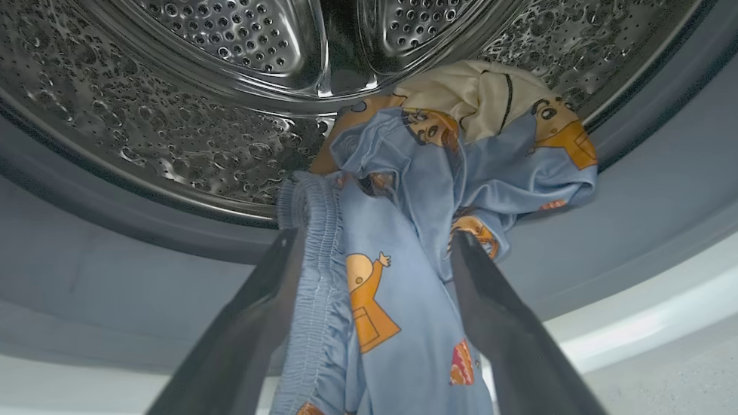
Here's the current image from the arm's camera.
### Which sits further from the lens, pixel column 195, row 279 or pixel column 116, row 330? Reply in plain English.
Pixel column 195, row 279, it's more distant.

### Which one's further back, pixel column 59, row 202 or pixel column 173, row 328? Reply in plain English.
I think pixel column 173, row 328.

### pixel column 103, row 321 further than 39 centimeters from cam
No

